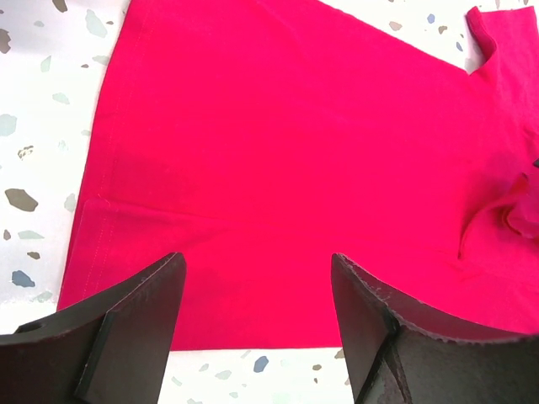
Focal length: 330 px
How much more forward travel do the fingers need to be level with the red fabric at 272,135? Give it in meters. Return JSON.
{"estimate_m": 0.175}
